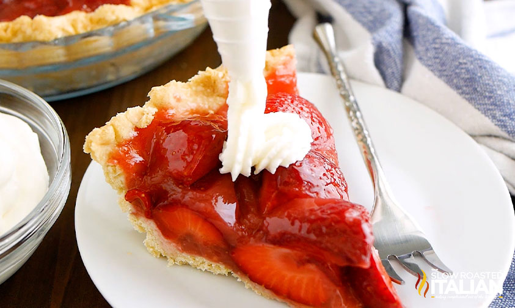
Is the camera more than 7 in away from the fork tine @ [434, 260]?
Answer: yes
If I'm looking through this camera, how far away is the fork handle (inches)? Leave out the unit.
Answer: 17.1
So how far away from us is point [384, 100] in this picture (inches)? Leave out the unit.
Answer: 17.3
